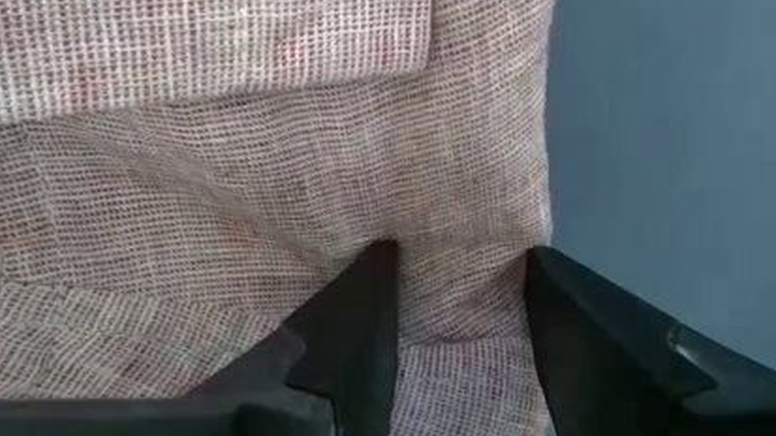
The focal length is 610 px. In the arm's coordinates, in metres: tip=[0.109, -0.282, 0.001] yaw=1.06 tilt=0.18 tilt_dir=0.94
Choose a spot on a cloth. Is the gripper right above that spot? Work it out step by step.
Cloth: at (170, 59)
Spot straight below the gripper: (459, 278)
Error right in the picture ≈ -0.044 m
Error up in the picture ≈ 0.042 m
Picture right, in the arm's axes = (cos(yaw), sin(yaw)) = (cos(1.06), sin(1.06)) = (0.489, 0.872)
Picture up, in the arm's axes = (-sin(yaw), cos(yaw)) = (-0.872, 0.489)
Move = error right × picture right + error up × picture up = -0.044 × (0.489, 0.872) + 0.042 × (-0.872, 0.489) = (-0.058, -0.018) m
Target = tip + move = (0.109, -0.282) + (-0.058, -0.018) = (0.051, -0.300) m
Length of the move = √((-0.058)² + (-0.018)²) = 0.061 m
Lined up (within 0.02 m)? 0.061 ≥ 0.02, so no
